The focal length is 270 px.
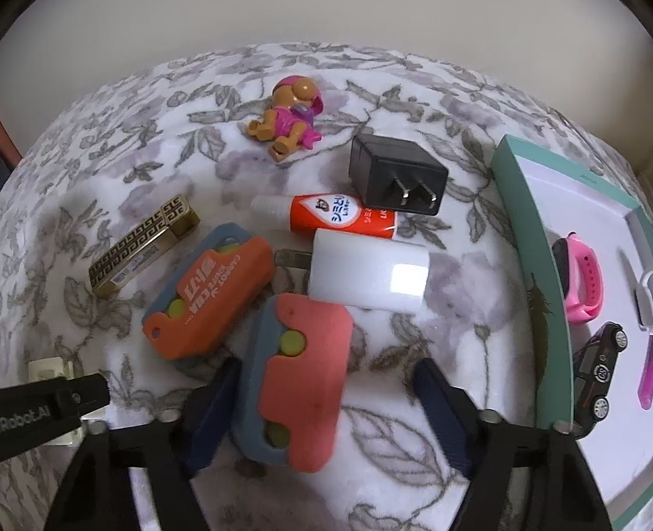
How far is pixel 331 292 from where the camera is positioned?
3.69 inches

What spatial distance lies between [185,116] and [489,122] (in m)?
0.29

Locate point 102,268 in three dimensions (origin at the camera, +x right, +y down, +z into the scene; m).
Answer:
(-0.132, -0.001, 0.122)

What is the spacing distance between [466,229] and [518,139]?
9.1 cm

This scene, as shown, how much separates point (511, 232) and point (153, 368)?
222 millimetres

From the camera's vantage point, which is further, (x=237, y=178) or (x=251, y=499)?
(x=237, y=178)

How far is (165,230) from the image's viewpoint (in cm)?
13.3

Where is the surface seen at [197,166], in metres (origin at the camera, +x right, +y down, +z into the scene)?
(-0.093, -0.073, 0.174)

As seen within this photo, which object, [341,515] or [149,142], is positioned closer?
[341,515]

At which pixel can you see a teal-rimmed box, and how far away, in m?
(539,258), 0.115 m

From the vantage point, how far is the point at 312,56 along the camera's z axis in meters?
0.27

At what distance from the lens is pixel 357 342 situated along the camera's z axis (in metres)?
0.12

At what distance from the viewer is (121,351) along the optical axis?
114 mm

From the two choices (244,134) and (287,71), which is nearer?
(244,134)

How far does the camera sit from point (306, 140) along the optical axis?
0.537 ft

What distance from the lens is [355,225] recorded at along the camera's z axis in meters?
0.13

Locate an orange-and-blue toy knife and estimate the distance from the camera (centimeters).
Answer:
(214, 294), 10.8 centimeters

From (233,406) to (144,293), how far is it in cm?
8.7

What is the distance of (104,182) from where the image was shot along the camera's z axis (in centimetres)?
17.2

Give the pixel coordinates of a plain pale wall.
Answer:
[321, 14]
